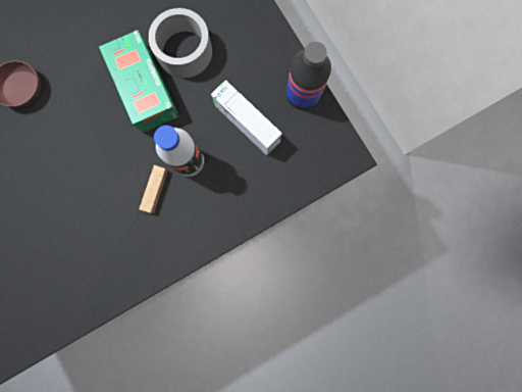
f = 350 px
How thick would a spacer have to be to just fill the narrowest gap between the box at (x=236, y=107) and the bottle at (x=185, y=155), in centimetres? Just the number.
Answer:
7.4
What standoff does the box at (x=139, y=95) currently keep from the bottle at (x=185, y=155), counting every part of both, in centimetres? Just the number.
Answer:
5.3
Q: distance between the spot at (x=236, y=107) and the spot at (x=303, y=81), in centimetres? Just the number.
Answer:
11.3
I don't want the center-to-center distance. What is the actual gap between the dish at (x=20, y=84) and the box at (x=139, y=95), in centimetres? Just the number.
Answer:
11.8
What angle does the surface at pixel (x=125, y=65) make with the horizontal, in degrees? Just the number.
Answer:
0
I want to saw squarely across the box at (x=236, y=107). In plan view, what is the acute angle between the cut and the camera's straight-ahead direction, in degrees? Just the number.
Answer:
44
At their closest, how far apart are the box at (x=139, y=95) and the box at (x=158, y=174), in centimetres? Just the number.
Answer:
6.5
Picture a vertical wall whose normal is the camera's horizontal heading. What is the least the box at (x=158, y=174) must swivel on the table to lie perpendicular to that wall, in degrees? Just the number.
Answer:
16
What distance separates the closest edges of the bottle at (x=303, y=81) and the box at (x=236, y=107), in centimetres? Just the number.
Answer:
6.0
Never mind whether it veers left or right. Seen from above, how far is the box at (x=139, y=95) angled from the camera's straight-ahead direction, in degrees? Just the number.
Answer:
26
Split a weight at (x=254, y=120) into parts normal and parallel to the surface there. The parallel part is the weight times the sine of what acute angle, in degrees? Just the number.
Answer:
0
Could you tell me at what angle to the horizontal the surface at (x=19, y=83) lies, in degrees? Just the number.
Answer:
0
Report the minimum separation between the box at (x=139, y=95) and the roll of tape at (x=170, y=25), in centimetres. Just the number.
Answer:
0.7
